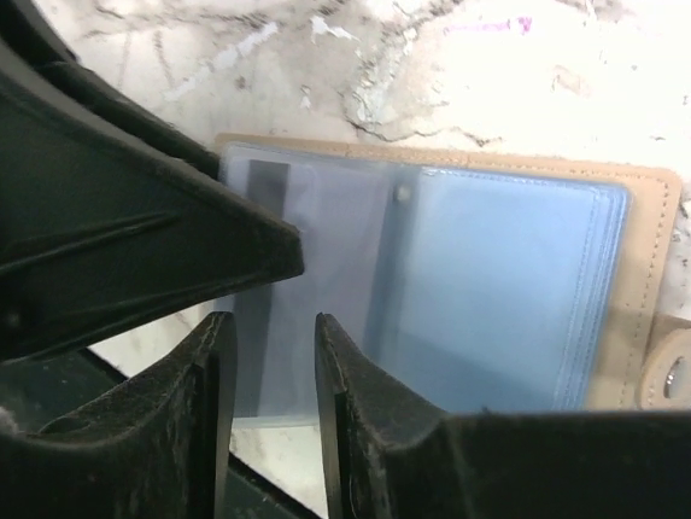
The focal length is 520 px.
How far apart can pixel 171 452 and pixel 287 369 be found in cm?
10.1

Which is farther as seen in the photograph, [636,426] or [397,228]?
[397,228]

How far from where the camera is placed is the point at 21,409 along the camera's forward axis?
274 millimetres

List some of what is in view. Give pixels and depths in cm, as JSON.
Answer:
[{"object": "dark strip", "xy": [267, 184], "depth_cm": 15.4}]

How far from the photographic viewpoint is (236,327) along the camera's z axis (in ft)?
0.528

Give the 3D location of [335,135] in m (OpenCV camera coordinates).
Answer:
(-0.004, -0.046, 0.193)

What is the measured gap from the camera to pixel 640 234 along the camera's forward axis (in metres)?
0.160

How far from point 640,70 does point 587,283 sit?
0.063m

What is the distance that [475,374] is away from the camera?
0.173 meters

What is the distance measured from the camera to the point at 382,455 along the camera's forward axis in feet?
0.145

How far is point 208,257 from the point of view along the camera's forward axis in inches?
5.16

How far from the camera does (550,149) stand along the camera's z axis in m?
0.169

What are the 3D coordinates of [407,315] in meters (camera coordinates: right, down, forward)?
(0.020, 0.019, 0.180)

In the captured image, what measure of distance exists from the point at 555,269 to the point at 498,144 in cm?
4.4

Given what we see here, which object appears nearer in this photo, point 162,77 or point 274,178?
point 274,178

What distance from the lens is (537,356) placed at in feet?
0.541

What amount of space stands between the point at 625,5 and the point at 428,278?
0.098 meters

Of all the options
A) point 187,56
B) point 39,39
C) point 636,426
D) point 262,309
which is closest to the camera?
point 636,426
